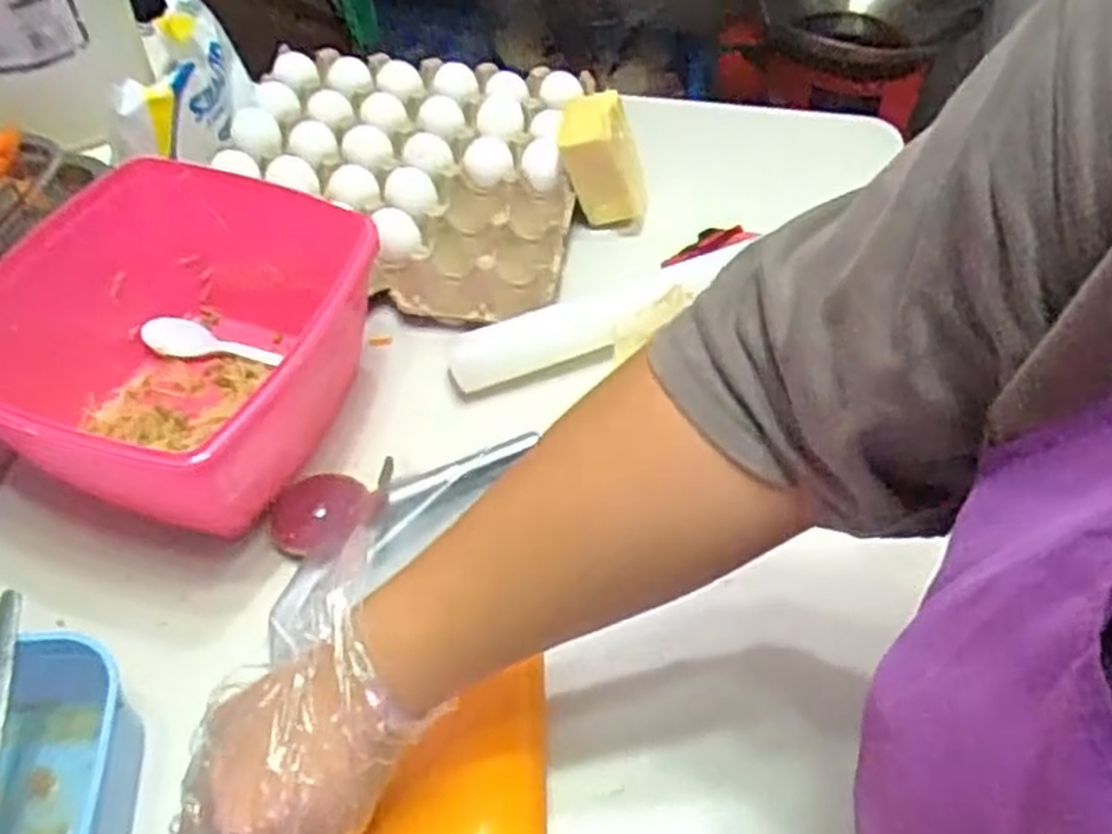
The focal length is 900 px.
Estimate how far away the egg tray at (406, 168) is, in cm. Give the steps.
Edge pixels: (210, 163), (562, 166)
True span ≈ 28.1 cm
Span in pixels = √((562 − 210)² + (166 − 163)²) = 352 px
Distance = focal length × true span ÷ span in pixels = 900 × 28.1 ÷ 352 = 71.8 cm
